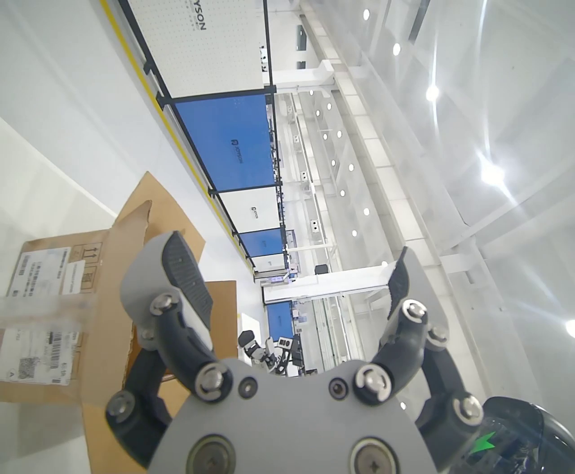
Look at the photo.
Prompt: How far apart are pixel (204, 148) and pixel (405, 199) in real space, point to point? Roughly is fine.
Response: 5.0 m.

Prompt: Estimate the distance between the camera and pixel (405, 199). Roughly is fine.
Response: 5.6 m.

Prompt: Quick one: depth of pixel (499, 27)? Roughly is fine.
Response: 2.8 m.

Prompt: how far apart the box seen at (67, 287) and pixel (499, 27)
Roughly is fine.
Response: 5.5 m.

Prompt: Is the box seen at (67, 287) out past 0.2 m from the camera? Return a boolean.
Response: True

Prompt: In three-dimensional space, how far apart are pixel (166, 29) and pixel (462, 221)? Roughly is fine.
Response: 5.4 m.

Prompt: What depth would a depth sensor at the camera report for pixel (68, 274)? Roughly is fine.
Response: 0.3 m.

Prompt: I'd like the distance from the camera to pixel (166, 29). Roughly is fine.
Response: 1.6 m.

